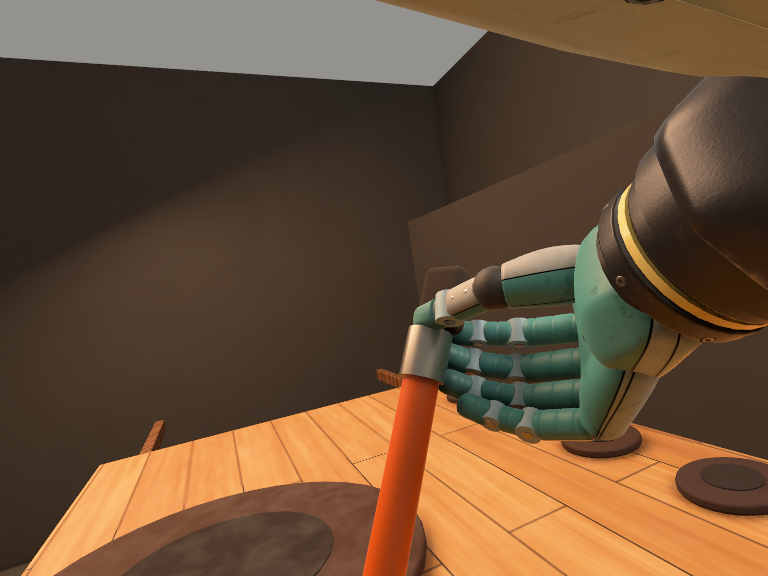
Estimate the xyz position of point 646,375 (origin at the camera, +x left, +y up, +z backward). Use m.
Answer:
(-0.095, -0.032, -0.147)

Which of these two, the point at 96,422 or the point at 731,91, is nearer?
the point at 731,91

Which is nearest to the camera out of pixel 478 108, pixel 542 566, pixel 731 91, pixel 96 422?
pixel 731 91

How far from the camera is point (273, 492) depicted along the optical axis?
0.749 metres

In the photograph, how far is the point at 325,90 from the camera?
2.805 metres

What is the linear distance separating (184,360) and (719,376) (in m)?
2.437

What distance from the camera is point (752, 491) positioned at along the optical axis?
0.559 meters

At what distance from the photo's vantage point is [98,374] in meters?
2.226

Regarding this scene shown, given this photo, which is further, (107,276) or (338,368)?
(338,368)

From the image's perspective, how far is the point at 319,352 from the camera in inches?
106.54

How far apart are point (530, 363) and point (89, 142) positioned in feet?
9.126

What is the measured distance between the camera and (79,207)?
7.306 feet

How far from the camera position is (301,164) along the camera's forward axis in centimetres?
271.7

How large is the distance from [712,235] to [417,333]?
164mm

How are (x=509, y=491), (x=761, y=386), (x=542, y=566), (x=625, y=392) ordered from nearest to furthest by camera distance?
(x=625, y=392)
(x=542, y=566)
(x=509, y=491)
(x=761, y=386)

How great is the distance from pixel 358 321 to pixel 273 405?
0.771 m

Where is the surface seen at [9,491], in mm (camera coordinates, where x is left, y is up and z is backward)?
(1891, -1028, -2058)

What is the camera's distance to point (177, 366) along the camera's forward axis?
7.797 feet

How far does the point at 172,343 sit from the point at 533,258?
2.560 meters

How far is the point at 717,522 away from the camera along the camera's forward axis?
53.5 centimetres

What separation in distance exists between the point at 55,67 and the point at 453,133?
2.422 metres

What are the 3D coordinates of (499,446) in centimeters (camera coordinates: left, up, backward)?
(-24.2, -33.2, -85.4)
